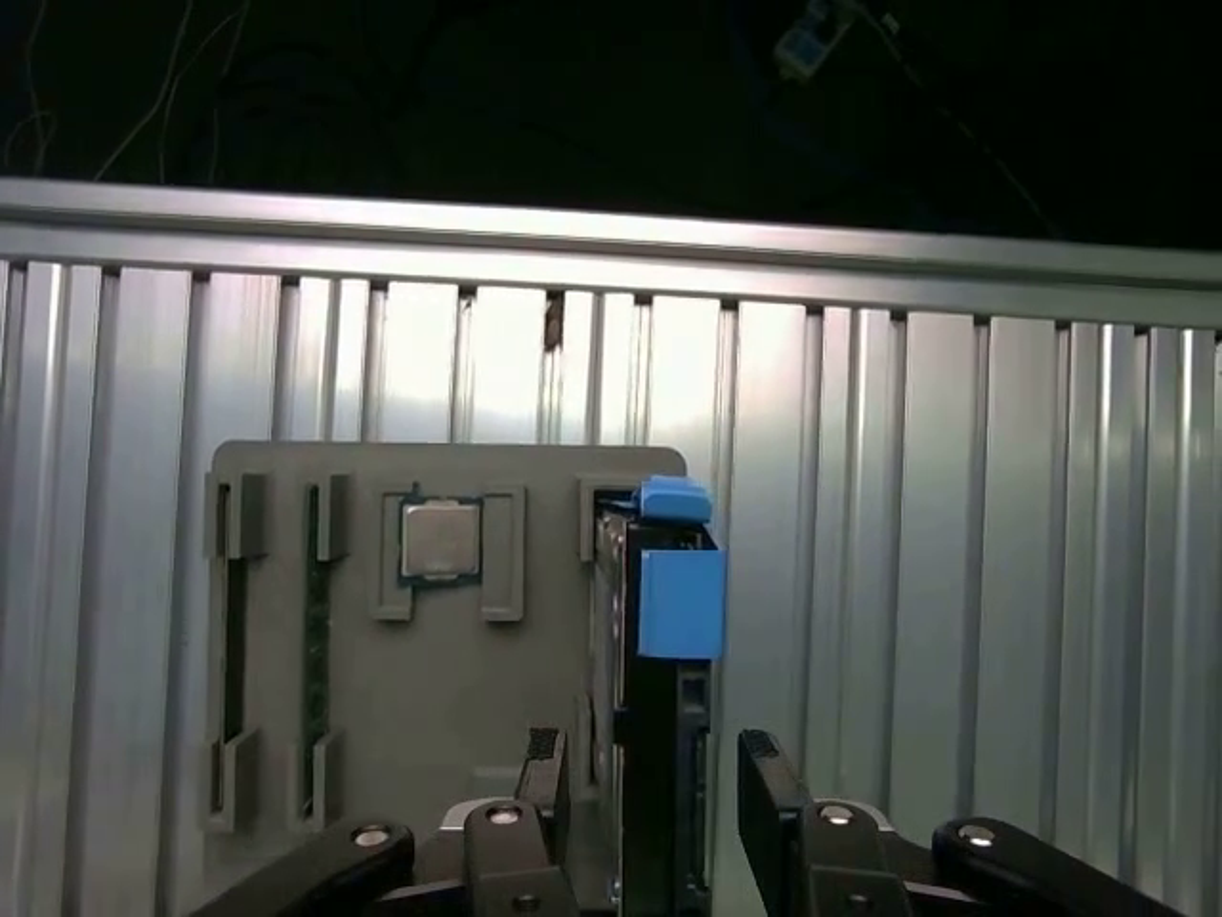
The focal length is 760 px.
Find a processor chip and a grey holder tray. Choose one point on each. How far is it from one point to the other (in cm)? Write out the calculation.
Processor chip: at (442, 537), depth ≈ 32.2 cm
Grey holder tray: at (438, 705), depth ≈ 32.9 cm
Difference across the image ≈ 7.4 cm
Depth difference = 32.9 - 32.2 = 0.7 cm
Distance = √(difference across the image² + depth difference²) = √(7.4² + 0.7²) = 7.4 cm
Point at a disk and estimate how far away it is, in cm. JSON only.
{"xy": [659, 595], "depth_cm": 18.1}
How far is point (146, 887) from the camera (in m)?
0.33
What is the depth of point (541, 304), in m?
0.34
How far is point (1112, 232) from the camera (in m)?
1.19
